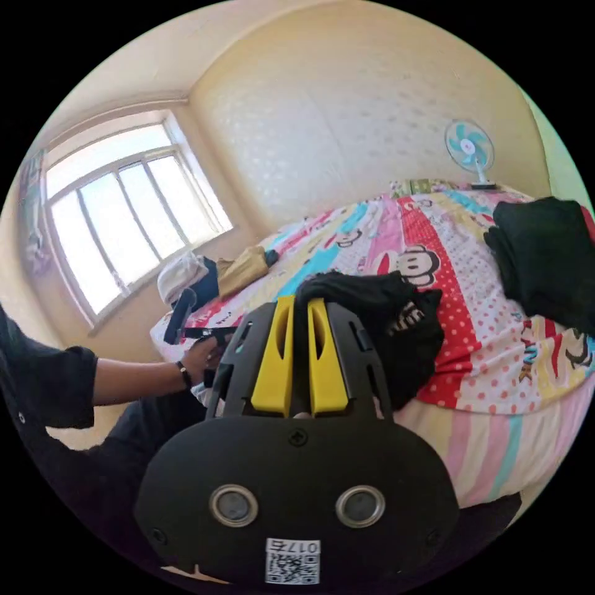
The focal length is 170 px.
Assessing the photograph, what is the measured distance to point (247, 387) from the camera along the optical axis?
6.4 centimetres

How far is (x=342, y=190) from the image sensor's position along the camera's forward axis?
4.421 feet

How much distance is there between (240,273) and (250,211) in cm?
151.2

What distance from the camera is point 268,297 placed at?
507 millimetres

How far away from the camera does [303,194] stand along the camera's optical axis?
1520 millimetres

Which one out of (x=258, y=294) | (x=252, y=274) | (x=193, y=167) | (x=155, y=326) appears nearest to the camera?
(x=258, y=294)

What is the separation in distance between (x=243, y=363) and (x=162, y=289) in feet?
2.74

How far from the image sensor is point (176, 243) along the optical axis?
146.8 cm

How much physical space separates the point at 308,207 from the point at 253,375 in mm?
1822

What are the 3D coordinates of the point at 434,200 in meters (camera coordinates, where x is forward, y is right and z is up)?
(0.691, 0.773, 0.581)

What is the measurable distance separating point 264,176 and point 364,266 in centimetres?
171.7

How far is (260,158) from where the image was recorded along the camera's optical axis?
4.569 feet

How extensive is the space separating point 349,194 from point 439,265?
1389 millimetres

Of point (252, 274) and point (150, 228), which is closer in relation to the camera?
point (252, 274)

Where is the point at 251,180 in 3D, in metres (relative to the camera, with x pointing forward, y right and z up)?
(1.596, -0.505, 1.350)

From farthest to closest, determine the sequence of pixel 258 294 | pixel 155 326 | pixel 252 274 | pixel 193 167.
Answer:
pixel 193 167, pixel 155 326, pixel 252 274, pixel 258 294

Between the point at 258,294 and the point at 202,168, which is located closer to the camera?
the point at 258,294

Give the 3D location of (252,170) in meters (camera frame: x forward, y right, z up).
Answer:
(1.512, -0.487, 1.426)

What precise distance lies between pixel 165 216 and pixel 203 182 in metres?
0.57

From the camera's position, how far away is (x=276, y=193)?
1608 mm

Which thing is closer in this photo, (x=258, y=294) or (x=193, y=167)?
(x=258, y=294)

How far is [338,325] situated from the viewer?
91 mm

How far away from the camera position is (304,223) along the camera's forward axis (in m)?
1.47
